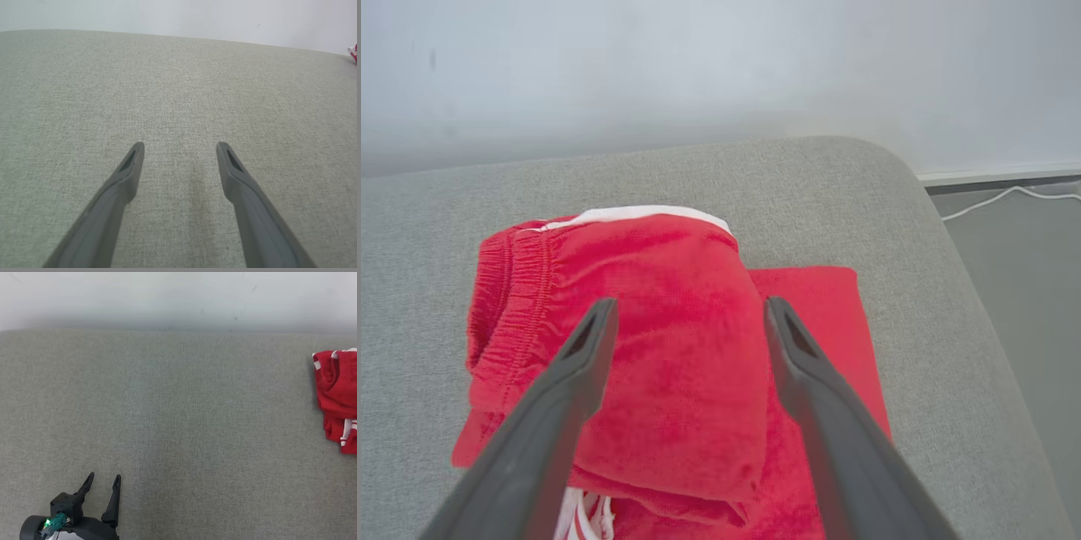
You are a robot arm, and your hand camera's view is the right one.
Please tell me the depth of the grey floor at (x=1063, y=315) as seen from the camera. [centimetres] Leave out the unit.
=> 68
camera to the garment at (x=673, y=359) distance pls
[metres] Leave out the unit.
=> 0.17
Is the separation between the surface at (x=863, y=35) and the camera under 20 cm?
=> no
